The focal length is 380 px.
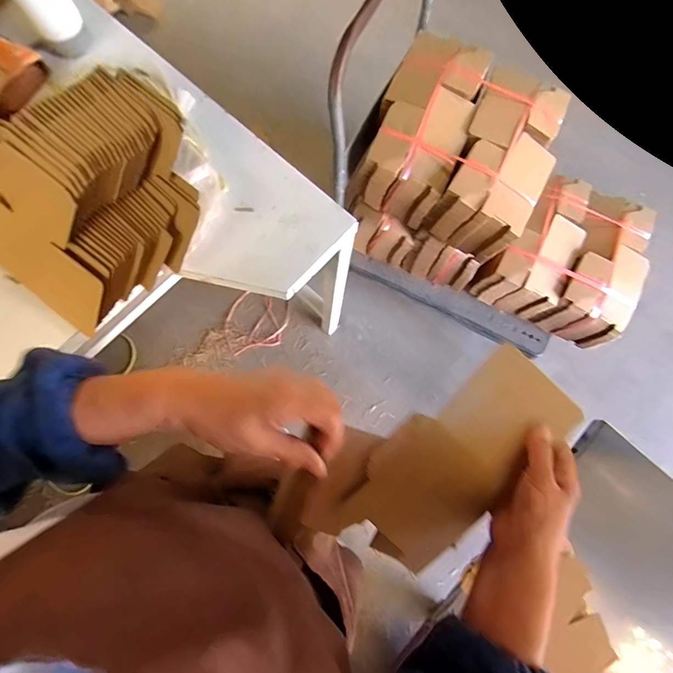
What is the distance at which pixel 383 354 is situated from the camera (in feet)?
4.263

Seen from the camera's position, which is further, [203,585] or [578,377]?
[578,377]

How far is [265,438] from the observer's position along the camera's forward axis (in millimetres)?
278

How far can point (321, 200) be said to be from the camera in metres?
0.678

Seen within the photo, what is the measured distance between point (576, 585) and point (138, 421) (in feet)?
2.150

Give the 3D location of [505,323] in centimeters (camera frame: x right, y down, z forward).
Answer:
(51.6, -4.1, 116.9)

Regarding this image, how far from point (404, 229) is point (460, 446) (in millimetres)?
784

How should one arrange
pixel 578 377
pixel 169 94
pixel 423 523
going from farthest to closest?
1. pixel 578 377
2. pixel 169 94
3. pixel 423 523

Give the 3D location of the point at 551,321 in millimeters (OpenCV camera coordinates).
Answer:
(613, -41, 1094)

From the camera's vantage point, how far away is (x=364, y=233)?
3.596 ft

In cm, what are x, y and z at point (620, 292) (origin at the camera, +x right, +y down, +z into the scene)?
(71.5, -11.0, 96.6)

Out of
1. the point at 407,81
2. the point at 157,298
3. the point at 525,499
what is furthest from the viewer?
the point at 157,298

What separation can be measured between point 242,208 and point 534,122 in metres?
0.691

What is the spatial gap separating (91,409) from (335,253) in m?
0.485

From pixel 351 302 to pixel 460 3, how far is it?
1.484 meters

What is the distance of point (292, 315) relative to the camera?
4.357 feet

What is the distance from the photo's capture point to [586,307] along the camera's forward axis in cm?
99.1

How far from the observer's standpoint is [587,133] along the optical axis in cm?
142.8

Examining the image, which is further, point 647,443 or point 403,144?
point 647,443

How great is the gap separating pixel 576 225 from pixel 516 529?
95.9 centimetres

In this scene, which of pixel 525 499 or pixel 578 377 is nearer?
pixel 525 499

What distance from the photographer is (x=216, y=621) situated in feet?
0.629

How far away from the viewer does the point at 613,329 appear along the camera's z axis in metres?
0.988
